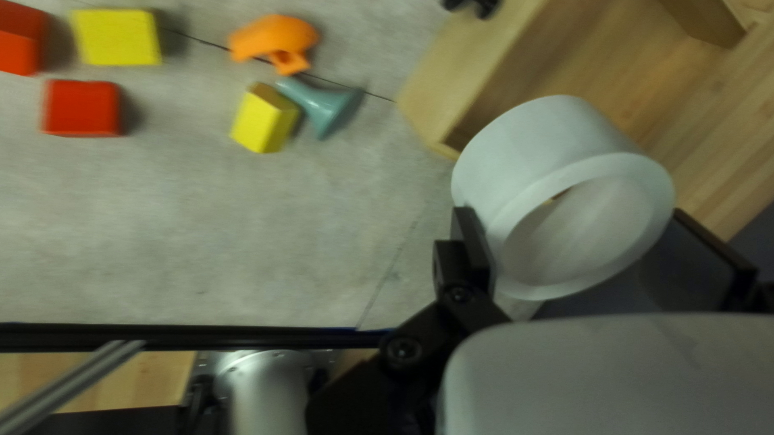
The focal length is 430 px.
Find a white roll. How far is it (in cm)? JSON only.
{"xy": [549, 153], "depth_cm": 13.1}
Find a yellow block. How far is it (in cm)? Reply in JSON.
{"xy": [117, 38], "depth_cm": 26.1}
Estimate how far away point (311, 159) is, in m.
0.395
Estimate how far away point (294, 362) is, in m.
0.538
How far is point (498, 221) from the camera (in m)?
0.135
